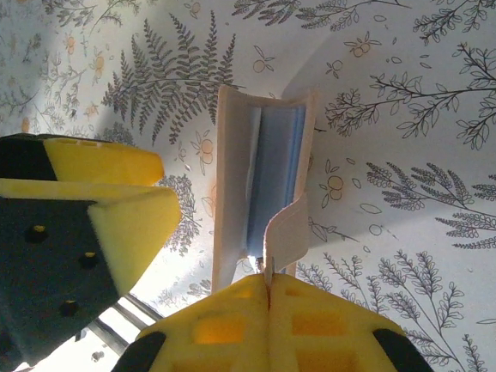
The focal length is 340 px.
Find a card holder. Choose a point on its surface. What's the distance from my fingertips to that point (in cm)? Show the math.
Where the fingertips would meet: pixel (268, 293), depth ≈ 9.3 cm
Card holder: pixel (264, 133), depth ≈ 19.5 cm
Forward = object depth - fingertip depth = 19.5 - 9.3 = 10.2 cm
Right of the fingertips ≈ -0.1 cm
Down from the fingertips ≈ -5.4 cm
Distance = √(forward² + right² + down²) = √(10.2² + (-0.1)² + (-5.4)²) = 11.5 cm
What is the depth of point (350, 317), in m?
0.068
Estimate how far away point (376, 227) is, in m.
0.174
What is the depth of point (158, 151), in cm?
26.7
